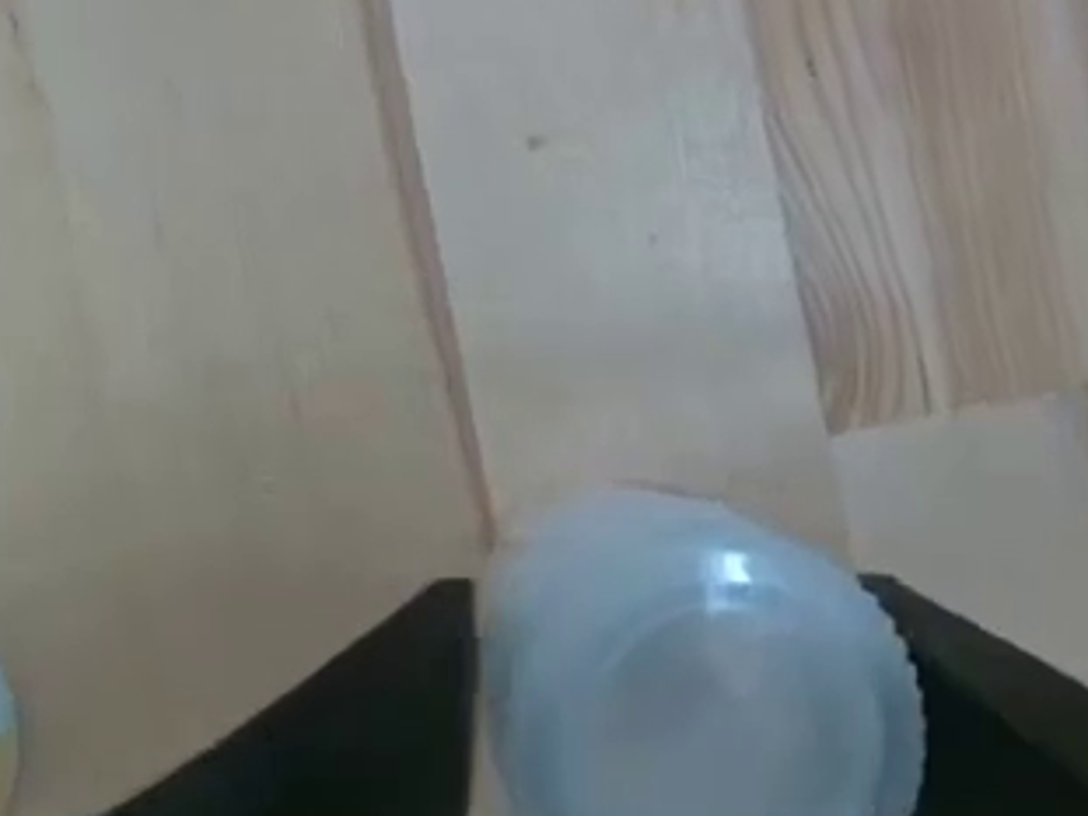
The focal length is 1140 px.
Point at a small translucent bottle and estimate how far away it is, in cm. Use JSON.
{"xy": [697, 667], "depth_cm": 8.3}
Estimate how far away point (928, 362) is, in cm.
14.9
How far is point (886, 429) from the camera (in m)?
0.148
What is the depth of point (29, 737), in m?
0.139
